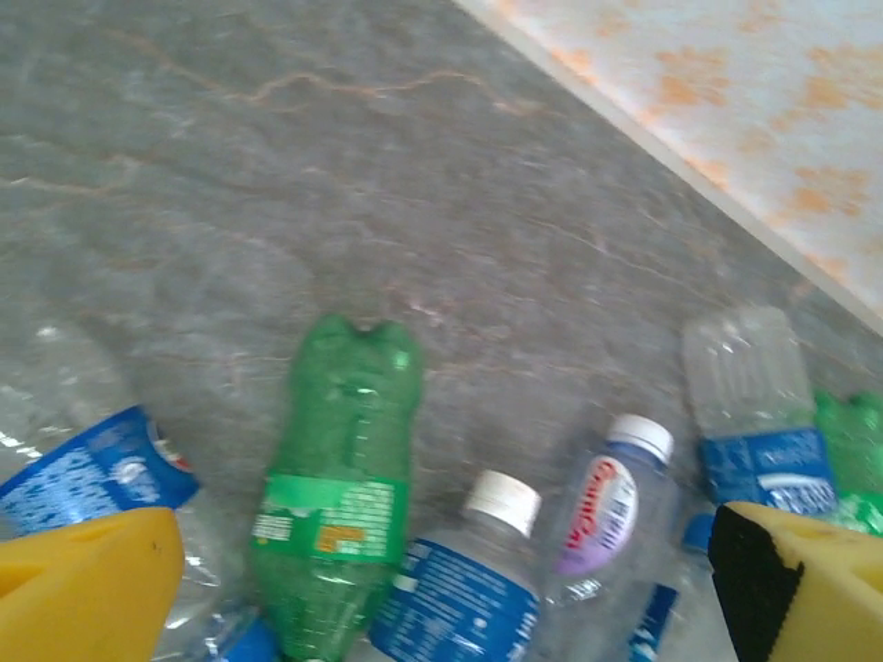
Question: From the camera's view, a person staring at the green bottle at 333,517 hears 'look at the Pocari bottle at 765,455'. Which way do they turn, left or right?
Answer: right

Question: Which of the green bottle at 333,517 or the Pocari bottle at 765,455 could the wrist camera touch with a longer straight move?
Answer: the Pocari bottle

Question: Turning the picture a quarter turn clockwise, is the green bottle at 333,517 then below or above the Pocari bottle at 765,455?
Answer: above

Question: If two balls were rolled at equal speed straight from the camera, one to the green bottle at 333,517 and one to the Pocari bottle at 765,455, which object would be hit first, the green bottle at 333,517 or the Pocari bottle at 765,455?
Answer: the green bottle

